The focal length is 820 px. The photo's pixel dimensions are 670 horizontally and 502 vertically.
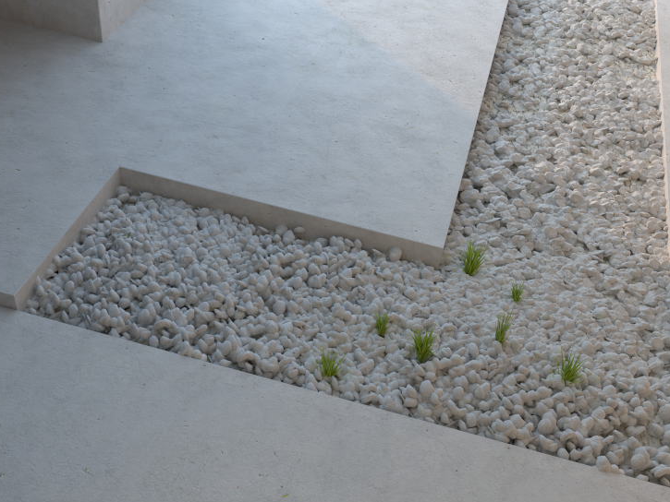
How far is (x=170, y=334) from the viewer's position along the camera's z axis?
252cm

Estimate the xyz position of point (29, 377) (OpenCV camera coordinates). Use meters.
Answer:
(-0.86, 0.36, 2.30)

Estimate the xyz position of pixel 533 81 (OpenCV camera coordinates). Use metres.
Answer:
(0.96, -0.82, 3.97)

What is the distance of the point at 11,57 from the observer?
3439 mm

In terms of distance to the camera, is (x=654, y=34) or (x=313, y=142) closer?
(x=313, y=142)

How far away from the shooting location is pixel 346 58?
3740 mm

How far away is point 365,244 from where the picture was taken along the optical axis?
114 inches

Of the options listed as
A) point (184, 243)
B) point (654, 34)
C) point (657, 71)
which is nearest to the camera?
point (184, 243)

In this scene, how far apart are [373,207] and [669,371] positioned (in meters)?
1.15

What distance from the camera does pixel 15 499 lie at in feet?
6.63

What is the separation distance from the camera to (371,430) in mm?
2282

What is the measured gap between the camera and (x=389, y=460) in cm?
221

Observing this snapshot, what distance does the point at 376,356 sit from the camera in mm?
2541

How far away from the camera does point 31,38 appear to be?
3570mm

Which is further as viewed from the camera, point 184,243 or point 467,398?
point 184,243

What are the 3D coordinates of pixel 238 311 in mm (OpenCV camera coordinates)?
(-304, 193, 2588)

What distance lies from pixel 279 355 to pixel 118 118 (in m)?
1.28

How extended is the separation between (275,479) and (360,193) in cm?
122

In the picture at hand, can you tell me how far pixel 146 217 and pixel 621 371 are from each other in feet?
5.54

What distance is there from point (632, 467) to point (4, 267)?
1.97m

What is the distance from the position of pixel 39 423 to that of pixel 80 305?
438 mm

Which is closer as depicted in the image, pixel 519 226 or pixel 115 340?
pixel 115 340

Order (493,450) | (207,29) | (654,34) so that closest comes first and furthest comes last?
1. (493,450)
2. (207,29)
3. (654,34)
